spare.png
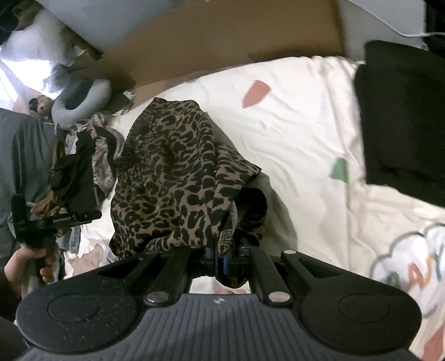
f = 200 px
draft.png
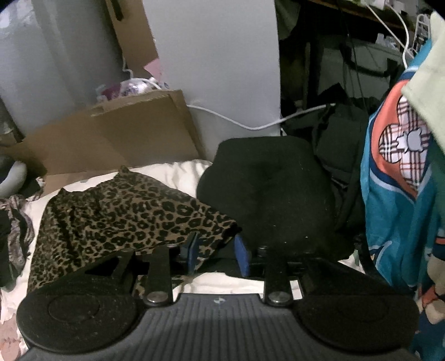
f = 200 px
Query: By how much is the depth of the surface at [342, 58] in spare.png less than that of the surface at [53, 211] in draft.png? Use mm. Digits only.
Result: 187
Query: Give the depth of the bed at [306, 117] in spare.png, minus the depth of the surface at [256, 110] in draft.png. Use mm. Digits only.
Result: -130
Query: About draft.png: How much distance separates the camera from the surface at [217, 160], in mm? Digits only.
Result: 470
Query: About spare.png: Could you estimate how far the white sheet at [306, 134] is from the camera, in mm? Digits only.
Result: 302
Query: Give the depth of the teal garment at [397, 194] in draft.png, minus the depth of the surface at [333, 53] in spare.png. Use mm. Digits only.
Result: -115
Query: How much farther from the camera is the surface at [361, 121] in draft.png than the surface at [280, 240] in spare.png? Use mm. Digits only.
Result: 81
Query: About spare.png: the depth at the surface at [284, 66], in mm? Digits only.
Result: 361
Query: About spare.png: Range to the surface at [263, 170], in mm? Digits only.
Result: 325
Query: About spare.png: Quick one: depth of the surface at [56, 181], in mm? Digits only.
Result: 509
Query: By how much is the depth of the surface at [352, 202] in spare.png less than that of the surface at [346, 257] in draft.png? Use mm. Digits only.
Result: 75
